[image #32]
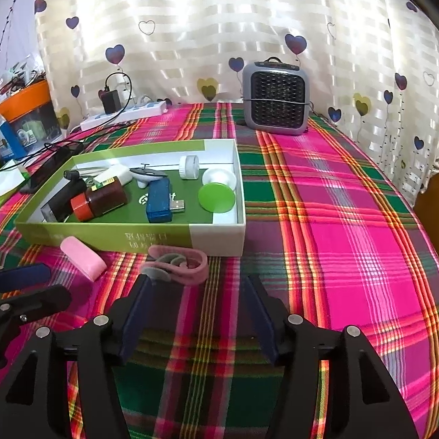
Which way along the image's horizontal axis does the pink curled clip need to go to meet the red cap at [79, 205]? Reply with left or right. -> Left
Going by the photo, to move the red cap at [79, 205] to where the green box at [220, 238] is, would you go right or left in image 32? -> Right
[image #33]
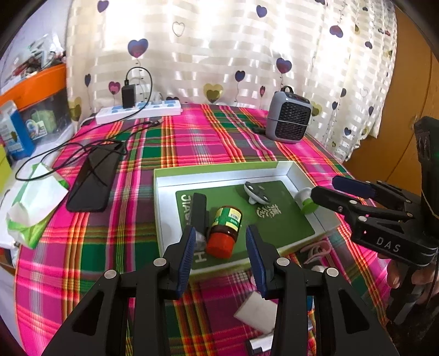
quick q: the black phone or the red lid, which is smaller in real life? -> The red lid
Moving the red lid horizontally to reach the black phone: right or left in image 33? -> Left
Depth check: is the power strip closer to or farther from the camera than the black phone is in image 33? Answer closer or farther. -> Farther
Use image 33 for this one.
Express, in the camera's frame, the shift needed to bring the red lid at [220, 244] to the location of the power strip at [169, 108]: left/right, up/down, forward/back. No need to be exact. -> 14 centimetres to the left; 27 centimetres up; 26 centimetres forward
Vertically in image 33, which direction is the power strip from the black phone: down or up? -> Up
